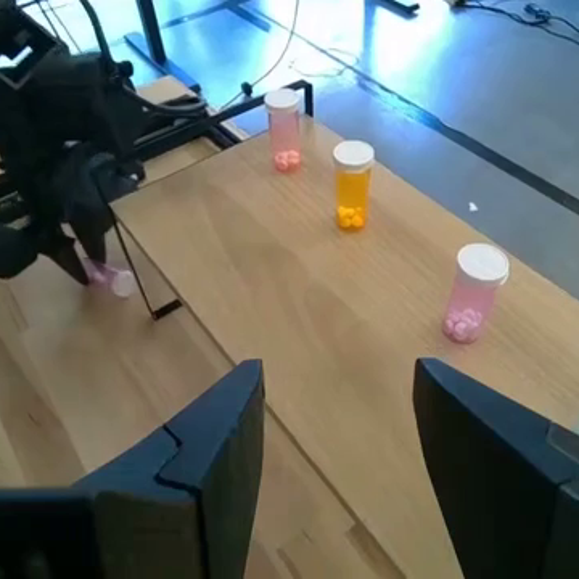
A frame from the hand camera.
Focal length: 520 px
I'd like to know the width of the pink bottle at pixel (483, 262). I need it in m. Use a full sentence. The width across the pink bottle at pixel (483, 262) works out to 0.022 m.
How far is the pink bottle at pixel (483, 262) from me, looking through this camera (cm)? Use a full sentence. Relative to the camera, the pink bottle at pixel (483, 262) sits at a depth of 27.2 cm.
